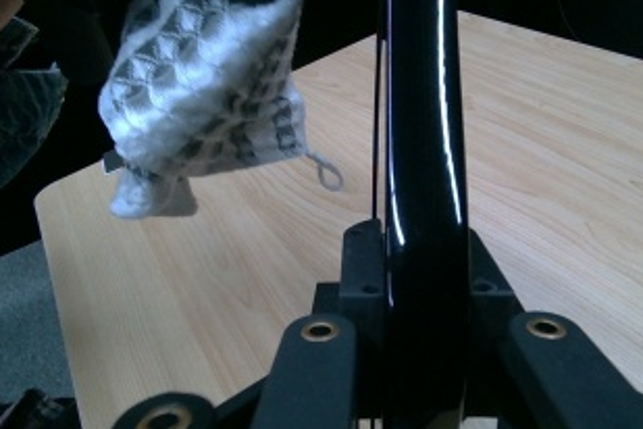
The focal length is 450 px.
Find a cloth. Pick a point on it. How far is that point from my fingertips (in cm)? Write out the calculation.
Where the fingertips would meet: at (405, 259), depth ≈ 11.2 cm
Cloth: at (200, 103), depth ≈ 12.8 cm
Forward = object depth − fingertip depth = 12.8 − 11.2 = 1.6 cm
Right of the fingertips ≈ -5.7 cm
Down from the fingertips ≈ -4.3 cm
Straight-line distance = √(forward² + right² + down²) = √(1.6² + (-5.7)² + (-4.3)²) = 7.3 cm
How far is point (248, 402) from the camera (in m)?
0.067
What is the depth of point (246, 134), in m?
0.158
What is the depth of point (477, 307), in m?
0.081
